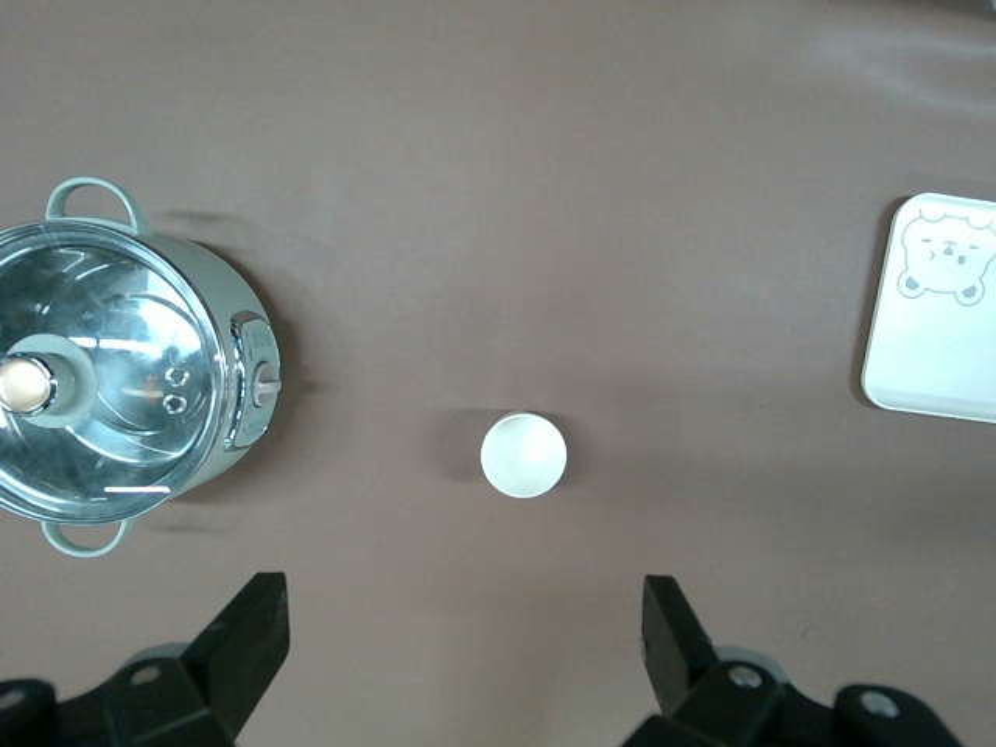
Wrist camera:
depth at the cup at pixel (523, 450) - 551mm
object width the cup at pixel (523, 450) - 76mm
